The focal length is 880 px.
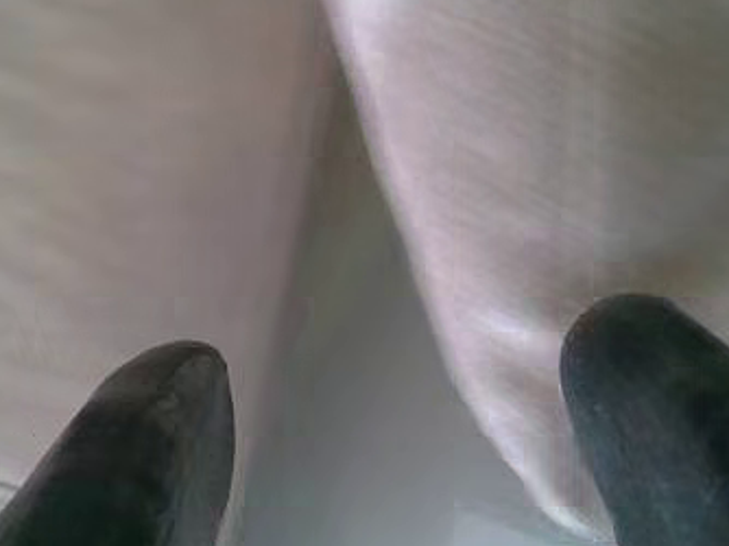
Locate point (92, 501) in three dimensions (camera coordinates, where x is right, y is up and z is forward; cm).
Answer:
(-2.0, -1.7, 6.5)

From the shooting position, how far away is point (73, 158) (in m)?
0.326

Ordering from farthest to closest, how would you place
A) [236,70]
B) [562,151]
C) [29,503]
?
[236,70] → [562,151] → [29,503]

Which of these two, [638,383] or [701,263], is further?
[701,263]

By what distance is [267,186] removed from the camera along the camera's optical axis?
0.347 meters

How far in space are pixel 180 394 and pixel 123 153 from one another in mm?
258

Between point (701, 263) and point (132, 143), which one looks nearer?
point (701, 263)

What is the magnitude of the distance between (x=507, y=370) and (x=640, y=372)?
2.9 centimetres

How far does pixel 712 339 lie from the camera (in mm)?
86

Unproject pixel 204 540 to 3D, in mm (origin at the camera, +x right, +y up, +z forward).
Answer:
(-15, -25, 83)

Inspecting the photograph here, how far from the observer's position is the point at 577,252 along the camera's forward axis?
0.349ft

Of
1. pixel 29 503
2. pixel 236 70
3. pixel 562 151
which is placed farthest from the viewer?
pixel 236 70

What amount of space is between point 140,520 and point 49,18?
296 mm

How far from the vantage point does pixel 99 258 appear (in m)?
0.336

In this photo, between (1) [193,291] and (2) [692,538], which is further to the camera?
(1) [193,291]

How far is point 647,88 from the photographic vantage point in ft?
0.328

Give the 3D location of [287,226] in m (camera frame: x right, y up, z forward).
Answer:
(-0.032, 0.019, 0.365)

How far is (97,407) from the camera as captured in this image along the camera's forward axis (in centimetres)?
7.9

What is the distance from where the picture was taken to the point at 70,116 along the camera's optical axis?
0.323 m

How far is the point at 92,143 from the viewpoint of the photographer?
32.4cm

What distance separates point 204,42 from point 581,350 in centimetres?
25.1

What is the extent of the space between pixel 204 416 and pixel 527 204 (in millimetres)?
46

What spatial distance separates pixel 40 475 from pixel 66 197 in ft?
0.915
